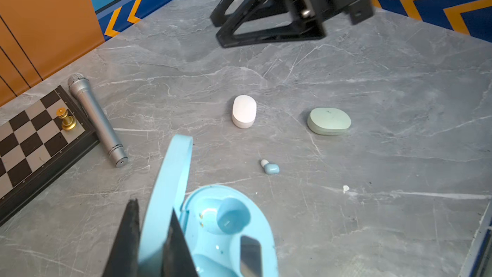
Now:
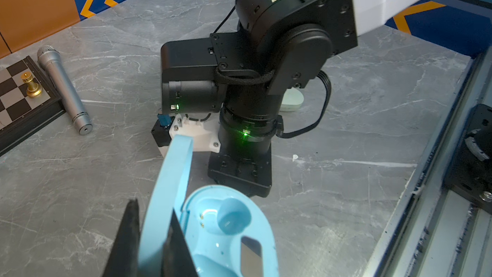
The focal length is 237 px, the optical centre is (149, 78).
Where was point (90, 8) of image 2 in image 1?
[114, 27]
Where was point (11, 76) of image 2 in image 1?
[45, 108]
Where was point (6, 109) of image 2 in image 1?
[44, 144]
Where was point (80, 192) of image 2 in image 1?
hidden
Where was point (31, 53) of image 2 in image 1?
[61, 80]
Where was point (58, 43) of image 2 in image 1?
[85, 67]
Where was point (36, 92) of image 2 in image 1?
[71, 126]
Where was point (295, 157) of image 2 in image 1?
[346, 188]
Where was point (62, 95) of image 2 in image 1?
[96, 126]
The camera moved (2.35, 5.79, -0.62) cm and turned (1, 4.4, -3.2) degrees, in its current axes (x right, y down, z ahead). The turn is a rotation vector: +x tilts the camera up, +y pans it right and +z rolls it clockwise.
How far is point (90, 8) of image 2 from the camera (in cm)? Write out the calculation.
Same point in image 1: (114, 27)
Lens distortion: small, but non-square pixels can throw off triangulation
Depth ~ 71.0 cm
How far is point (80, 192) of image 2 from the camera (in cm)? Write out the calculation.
Same point in image 1: hidden, so can't triangulate
Depth ~ 36.3 cm
